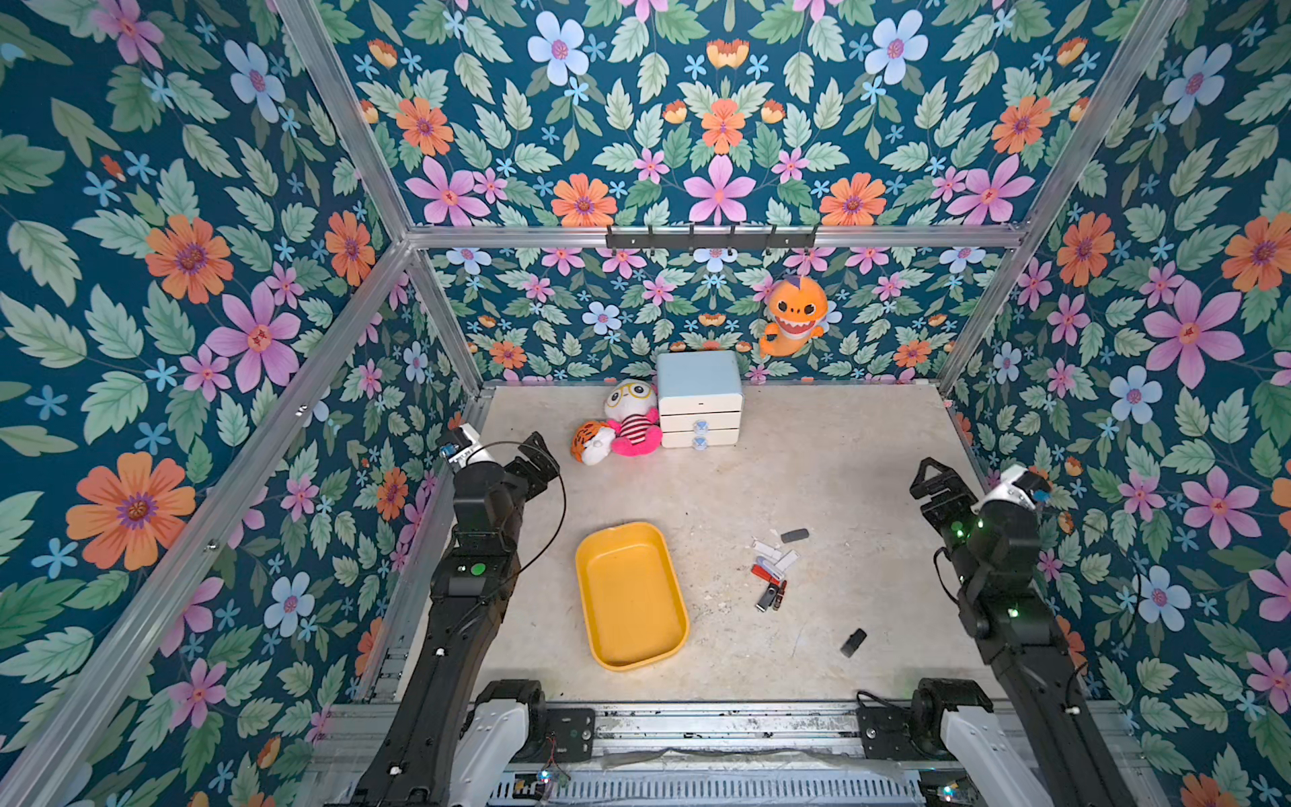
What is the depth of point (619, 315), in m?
1.122
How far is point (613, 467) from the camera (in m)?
1.070
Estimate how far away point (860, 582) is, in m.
0.922
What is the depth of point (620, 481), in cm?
106.2
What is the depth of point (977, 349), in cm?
114.8
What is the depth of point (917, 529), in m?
0.982
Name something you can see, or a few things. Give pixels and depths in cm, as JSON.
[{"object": "red usb flash drive", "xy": [760, 571], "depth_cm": 91.9}, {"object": "black capless usb drive", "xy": [849, 647], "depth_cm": 83.2}, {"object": "white usb flash drive", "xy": [761, 549], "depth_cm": 94.7}, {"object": "yellow plastic storage tray", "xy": [635, 614], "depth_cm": 88.0}, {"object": "lilac white usb drive", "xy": [791, 557], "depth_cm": 94.3}, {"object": "orange shark plush toy", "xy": [798, 311], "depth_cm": 98.5}]
